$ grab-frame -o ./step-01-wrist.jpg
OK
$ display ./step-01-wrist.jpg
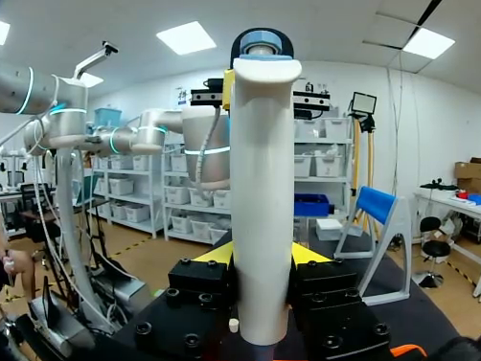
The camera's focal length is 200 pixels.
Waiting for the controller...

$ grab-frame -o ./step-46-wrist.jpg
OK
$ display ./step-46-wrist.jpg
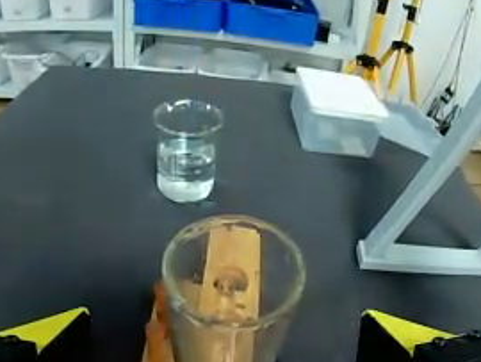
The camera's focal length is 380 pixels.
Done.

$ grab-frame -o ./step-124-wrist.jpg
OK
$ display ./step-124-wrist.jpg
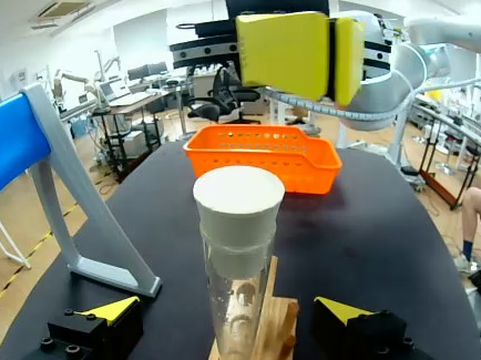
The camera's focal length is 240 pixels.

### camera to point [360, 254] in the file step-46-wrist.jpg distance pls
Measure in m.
About 0.33 meters

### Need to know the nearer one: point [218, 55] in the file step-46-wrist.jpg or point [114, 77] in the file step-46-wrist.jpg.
Point [114, 77] in the file step-46-wrist.jpg

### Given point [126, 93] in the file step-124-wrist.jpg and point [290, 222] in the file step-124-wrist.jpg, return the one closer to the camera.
Point [290, 222] in the file step-124-wrist.jpg

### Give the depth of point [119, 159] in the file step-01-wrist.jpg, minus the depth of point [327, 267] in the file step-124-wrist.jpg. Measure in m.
2.61 meters

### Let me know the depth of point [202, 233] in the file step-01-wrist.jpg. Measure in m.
About 2.48 meters

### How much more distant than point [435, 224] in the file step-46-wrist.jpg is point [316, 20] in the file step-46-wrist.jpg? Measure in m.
About 1.14 meters

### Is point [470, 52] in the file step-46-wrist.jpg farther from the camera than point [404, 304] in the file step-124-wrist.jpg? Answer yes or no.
Yes

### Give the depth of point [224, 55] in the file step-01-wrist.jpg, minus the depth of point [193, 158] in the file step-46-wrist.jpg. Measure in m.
2.19 meters

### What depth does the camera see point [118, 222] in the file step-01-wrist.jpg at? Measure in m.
About 3.20 meters

